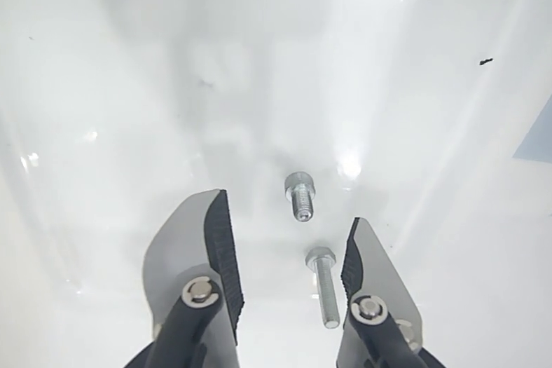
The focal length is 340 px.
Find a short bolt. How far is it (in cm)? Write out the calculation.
Position in the image: (299, 195)
Edges: (299, 172), (299, 221)
Size in the image = 221 - 172 = 49 px
Physical size ~ 2.1 cm
Depth = focal length * physical size / size in the image = 340 * 2.1 / 49 = 14.6 cm
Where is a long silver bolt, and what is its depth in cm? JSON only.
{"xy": [321, 287], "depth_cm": 16.3}
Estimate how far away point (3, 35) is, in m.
0.10
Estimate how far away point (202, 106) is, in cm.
12.1
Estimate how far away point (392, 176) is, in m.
0.15
